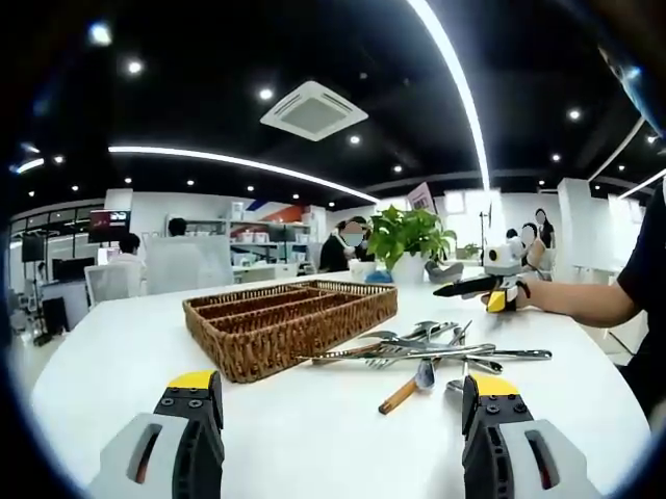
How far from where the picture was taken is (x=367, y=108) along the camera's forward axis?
214.0cm

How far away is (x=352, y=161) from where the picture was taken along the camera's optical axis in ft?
11.943

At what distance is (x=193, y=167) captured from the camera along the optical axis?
2.893m

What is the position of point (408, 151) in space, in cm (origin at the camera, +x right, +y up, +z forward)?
(108.1, 200.7, 322.5)

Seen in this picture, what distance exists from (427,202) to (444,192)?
122.71 inches

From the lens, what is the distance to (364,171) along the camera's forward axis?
408.4cm

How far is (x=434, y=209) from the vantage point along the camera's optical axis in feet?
6.136

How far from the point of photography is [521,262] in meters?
0.333

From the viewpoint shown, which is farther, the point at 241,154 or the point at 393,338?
the point at 241,154

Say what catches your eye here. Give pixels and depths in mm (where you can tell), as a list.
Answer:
- white table (113, 364)
- brown wicker tray (303, 338): 236 mm
- potted green plant (411, 239): 779 mm

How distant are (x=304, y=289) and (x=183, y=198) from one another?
177.90 inches

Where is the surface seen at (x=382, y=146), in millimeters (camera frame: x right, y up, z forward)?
(608, 1990, 3100)

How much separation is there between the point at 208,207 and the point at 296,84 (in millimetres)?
3199

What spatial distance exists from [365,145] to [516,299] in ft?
11.116

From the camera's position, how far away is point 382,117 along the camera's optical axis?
2338 mm

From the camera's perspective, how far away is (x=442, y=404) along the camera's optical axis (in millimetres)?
139

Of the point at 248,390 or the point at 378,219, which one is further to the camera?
the point at 378,219

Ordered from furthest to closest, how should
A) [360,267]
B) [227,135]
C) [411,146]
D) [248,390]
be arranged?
[411,146] > [227,135] > [360,267] > [248,390]
